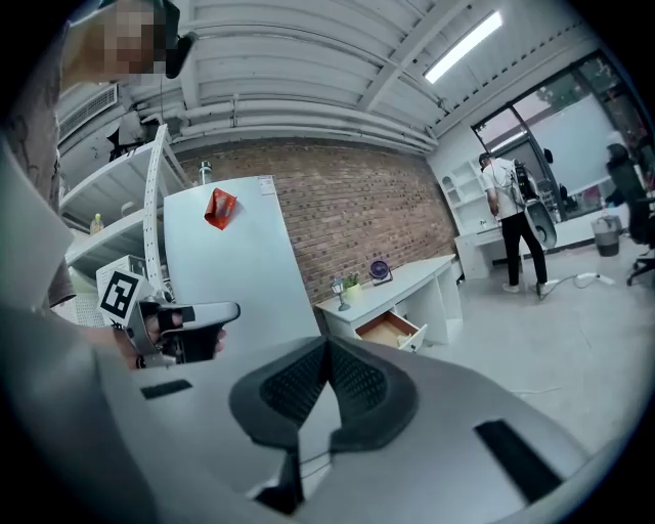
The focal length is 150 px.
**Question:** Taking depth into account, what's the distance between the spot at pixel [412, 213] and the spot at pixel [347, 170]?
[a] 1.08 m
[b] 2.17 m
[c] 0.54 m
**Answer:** a

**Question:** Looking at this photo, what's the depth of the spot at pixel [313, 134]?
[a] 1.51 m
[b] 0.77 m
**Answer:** a

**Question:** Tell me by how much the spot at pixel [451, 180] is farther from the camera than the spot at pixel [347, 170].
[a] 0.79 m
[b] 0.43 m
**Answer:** b

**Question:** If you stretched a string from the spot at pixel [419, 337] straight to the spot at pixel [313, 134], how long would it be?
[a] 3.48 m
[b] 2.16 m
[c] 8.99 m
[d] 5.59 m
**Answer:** b

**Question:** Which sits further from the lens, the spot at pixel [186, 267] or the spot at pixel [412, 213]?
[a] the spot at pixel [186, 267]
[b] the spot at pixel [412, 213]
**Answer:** b

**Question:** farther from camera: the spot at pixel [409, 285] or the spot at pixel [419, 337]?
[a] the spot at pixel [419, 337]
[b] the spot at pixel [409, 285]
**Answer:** b

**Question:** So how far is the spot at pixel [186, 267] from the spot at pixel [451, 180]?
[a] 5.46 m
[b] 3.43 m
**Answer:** b

